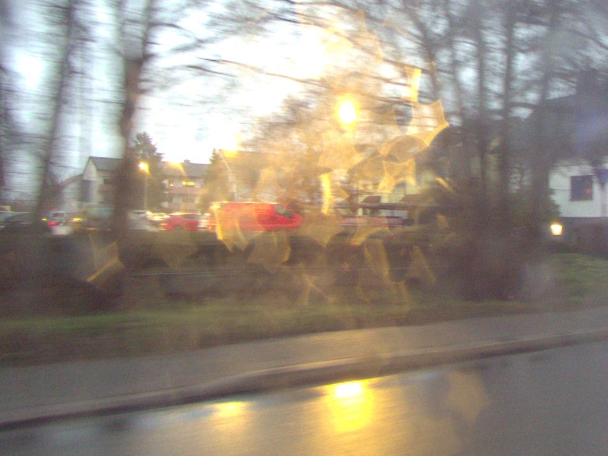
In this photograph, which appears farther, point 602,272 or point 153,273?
point 602,272

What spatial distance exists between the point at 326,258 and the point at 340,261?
0.41 m

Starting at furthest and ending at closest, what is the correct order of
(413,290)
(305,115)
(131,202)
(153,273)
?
(305,115)
(413,290)
(153,273)
(131,202)

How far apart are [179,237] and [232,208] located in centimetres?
1423

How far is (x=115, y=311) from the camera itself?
28.2 feet

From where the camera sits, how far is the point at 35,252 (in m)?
8.42

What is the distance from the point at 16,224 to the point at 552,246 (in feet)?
51.6

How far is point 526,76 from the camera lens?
962cm

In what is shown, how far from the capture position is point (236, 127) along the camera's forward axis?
1486 cm

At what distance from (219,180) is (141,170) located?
5491 cm

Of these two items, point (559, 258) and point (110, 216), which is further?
point (559, 258)

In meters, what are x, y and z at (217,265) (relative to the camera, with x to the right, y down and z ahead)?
(-1.96, 0.84, 13.65)

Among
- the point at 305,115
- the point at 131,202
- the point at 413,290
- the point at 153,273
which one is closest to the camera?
the point at 131,202

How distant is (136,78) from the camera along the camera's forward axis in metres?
9.63

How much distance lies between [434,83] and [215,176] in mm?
51870

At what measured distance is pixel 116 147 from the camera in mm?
9215

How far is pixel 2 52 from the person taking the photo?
830cm

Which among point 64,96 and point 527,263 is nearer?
point 64,96

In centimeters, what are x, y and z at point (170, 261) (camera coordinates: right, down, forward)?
(-298, 73, 1355)

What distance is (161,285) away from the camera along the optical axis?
12.9 metres

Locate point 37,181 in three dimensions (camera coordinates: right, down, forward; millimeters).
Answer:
(-3630, -618, 8328)

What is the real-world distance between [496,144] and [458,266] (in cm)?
310

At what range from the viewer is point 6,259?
27.5 feet
